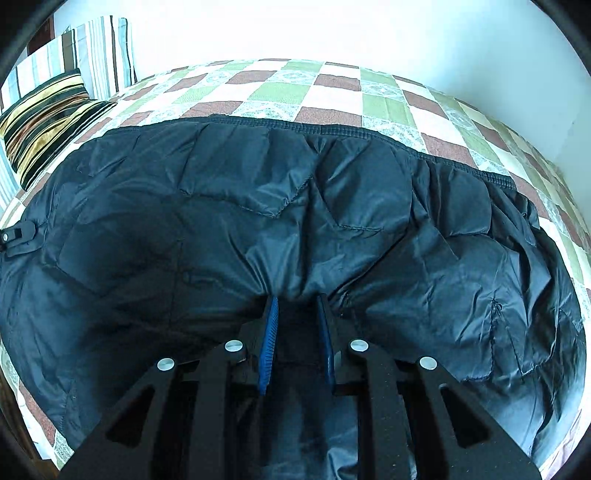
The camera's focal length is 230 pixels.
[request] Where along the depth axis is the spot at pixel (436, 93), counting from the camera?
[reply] 17.4 inches
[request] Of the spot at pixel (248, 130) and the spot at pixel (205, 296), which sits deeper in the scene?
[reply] the spot at pixel (248, 130)
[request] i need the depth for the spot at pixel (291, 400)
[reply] 3.5 inches
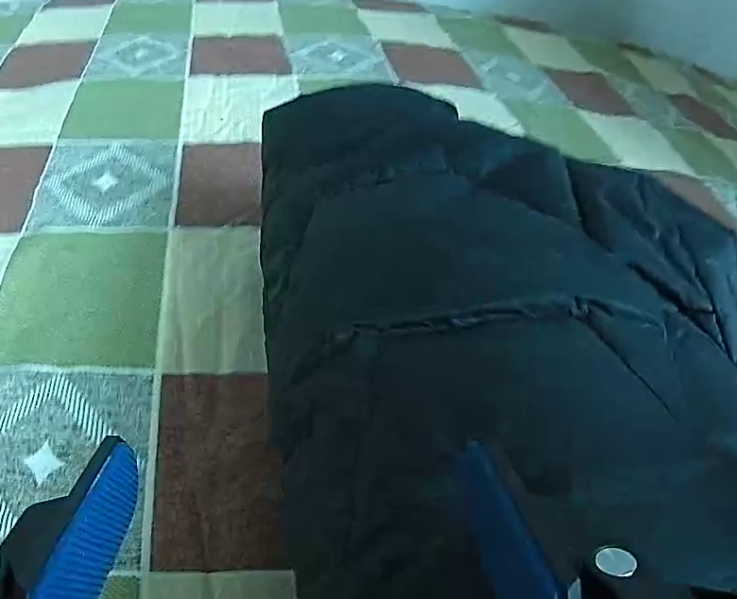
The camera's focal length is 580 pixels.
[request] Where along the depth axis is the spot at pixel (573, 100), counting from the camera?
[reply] 23.2 inches
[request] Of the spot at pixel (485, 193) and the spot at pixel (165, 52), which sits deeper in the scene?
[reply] the spot at pixel (165, 52)
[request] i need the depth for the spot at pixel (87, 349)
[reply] 10.4 inches
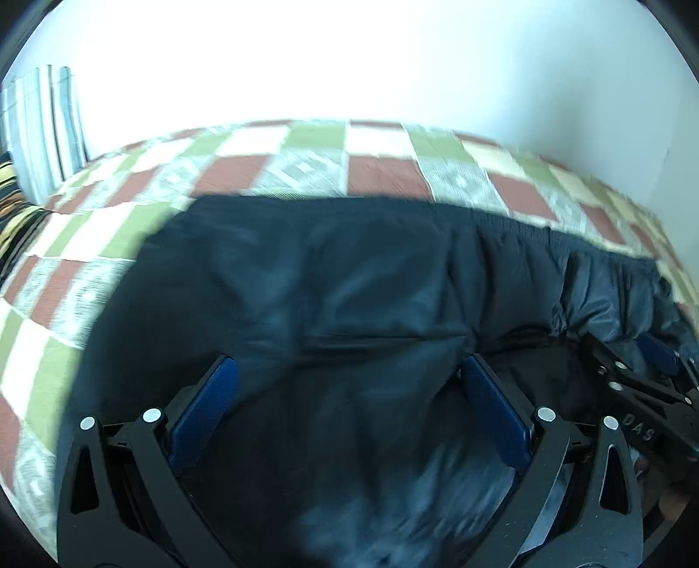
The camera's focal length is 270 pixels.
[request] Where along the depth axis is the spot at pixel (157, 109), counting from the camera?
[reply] 16.7 inches
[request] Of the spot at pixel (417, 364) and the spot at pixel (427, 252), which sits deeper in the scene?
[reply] the spot at pixel (427, 252)
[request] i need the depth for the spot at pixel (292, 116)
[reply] 18.1 inches
